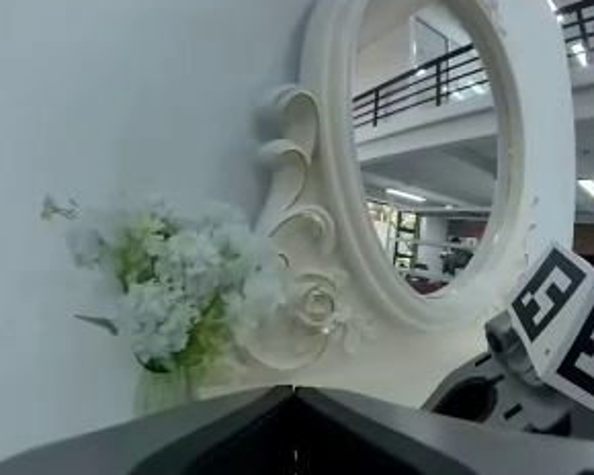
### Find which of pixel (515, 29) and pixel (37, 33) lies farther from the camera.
Pixel (515, 29)

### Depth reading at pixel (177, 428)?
0.075 m

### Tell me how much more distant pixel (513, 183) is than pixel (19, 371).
0.327 m

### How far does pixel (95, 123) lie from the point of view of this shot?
0.268 m

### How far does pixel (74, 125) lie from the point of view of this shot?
0.259 m

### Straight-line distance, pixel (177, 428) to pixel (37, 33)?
0.385 m

